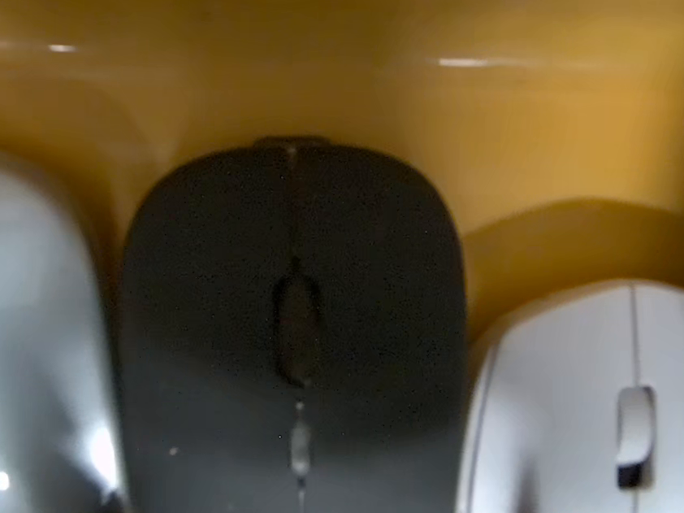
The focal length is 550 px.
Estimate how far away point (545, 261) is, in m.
0.099
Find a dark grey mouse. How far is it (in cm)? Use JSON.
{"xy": [288, 385], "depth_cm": 7.9}
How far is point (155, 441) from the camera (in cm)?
8.1
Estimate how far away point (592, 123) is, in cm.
8.9
